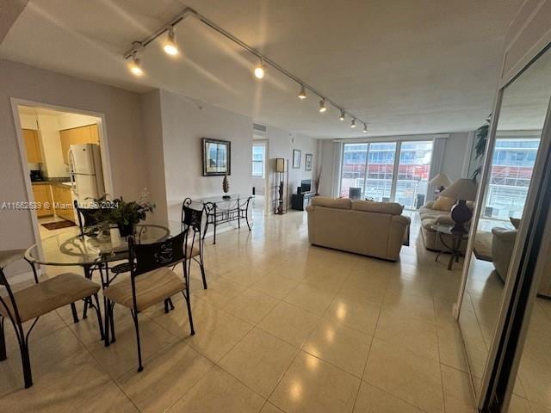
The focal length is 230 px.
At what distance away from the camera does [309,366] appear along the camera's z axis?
5.20ft

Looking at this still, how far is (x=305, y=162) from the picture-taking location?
7.87m

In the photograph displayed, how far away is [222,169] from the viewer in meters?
4.39

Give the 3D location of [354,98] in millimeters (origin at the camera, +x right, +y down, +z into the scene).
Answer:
(1182, -1621, 3408)

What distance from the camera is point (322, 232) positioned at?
3.73 meters

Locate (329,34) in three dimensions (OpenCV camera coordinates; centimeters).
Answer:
(43, -136, 180)

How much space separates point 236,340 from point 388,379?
1106 mm

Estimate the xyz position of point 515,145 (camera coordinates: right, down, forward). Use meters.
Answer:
(1.54, -0.39, 1.46)

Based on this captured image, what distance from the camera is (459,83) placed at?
8.92ft

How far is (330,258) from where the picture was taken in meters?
3.42

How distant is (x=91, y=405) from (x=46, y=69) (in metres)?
3.34

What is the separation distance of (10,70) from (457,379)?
189 inches

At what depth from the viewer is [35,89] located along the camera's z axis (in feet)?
8.30

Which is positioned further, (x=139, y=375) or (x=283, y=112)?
(x=283, y=112)

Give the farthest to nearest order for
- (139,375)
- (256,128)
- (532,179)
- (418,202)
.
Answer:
(418,202) → (256,128) → (139,375) → (532,179)

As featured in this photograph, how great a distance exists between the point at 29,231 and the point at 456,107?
6265 mm

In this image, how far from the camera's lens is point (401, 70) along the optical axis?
95.4 inches

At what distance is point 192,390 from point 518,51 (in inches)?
115

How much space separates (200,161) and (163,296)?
2.77 meters

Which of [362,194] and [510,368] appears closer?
[510,368]

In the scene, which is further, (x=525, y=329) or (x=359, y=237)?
(x=359, y=237)

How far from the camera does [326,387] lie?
4.74 ft

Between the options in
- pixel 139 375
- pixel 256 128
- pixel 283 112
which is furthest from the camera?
pixel 256 128
